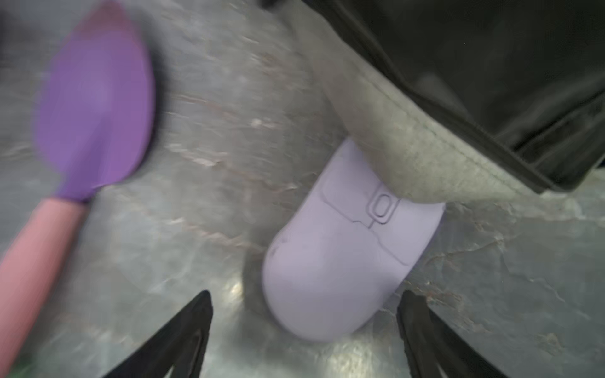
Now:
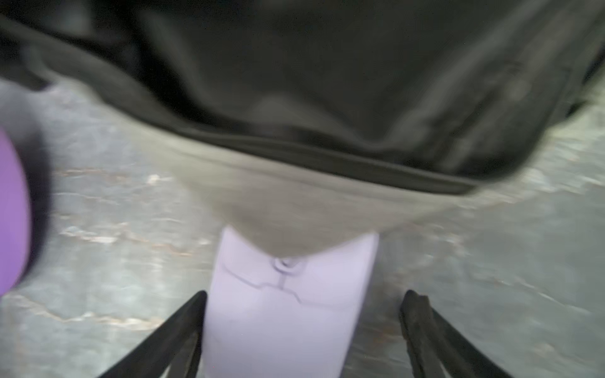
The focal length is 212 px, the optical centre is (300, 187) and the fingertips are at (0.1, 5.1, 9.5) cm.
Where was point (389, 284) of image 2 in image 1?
[438, 258]
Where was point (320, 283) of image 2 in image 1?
[397, 236]
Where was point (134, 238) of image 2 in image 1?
[231, 168]
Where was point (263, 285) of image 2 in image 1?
[357, 221]
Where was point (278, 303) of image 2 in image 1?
[360, 240]
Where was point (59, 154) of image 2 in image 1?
[174, 79]
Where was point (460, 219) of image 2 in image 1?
[506, 223]
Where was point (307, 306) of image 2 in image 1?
[382, 250]
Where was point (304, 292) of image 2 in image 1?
[384, 238]
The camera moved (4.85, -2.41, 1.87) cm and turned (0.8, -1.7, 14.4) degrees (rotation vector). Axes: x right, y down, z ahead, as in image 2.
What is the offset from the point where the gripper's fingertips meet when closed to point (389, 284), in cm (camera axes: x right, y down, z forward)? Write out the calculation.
Match in image 1: (438, 258)
Lens distortion: small
Corrected for the turn = (438, 258) rotated by (-0.8, 1.7, -14.4) degrees = (462, 224)
Parallax in x = 462 - 389 = 73 px
Pixels from centre = 462 - 300 = 162 px
Depth = (focal length * move right - pixels from centre * move ahead) / parallax = (212 * 4.85 - 162 * 1.87) / 73 = (1028.2 - 302.94) / 73 = 725.26 / 73 = 9.9 cm
Right of the camera ≈ 4.2 cm
Down from the camera ≈ 4.3 cm
From the fingertips = (right, down, depth) - fingertips = (4.2, 4.3, 9.9) - (0.1, 5.1, 9.5) = (4.1, -0.8, 0.4) cm
Between the fingers? maybe
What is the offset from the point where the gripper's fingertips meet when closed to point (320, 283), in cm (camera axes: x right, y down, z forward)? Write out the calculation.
Match in image 1: (397, 236)
Lens distortion: small
Corrected for the turn = (397, 236) rotated by (-0.8, 1.7, -14.4) degrees = (415, 213)
Parallax in x = 415 - 320 = 95 px
Pixels from centre = 415 - 300 = 115 px
Depth = (focal length * move right - pixels from centre * move ahead) / parallax = (212 * 4.85 - 115 * 1.87) / 95 = (1028.2 - 215.05) / 95 = 813.15 / 95 = 8.6 cm
Right of the camera ≈ 0.8 cm
Down from the camera ≈ 3.6 cm
From the fingertips = (right, down, depth) - fingertips = (0.8, 3.6, 8.6) - (0.1, 5.1, 9.5) = (0.7, -1.5, -0.9) cm
Between the fingers? maybe
